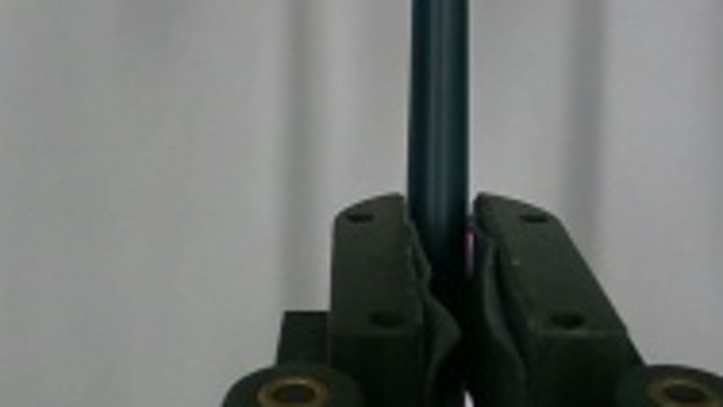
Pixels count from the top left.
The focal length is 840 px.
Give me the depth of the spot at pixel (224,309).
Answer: 6.5 inches
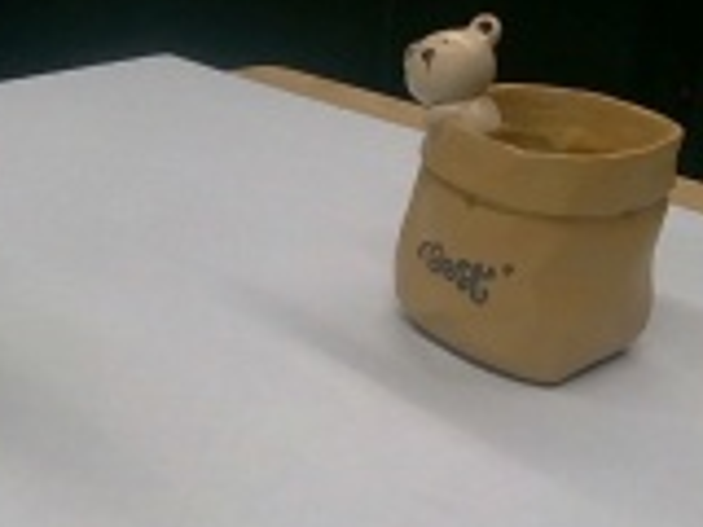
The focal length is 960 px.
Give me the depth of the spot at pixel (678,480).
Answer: 10.8 inches
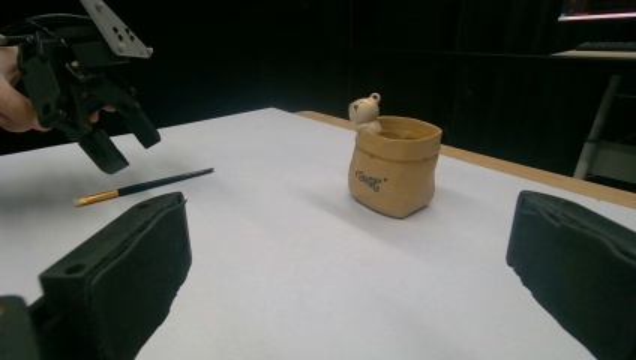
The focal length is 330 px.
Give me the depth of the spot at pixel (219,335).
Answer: 7.6 inches
